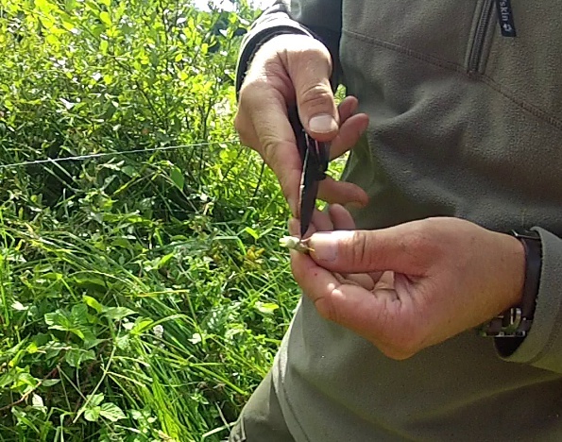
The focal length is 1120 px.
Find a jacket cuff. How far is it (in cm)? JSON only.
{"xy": [260, 40], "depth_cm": 87.1}
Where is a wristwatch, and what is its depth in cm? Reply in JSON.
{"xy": [528, 302], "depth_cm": 64.0}
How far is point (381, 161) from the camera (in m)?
0.749
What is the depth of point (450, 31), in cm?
71.0
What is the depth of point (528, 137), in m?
0.662
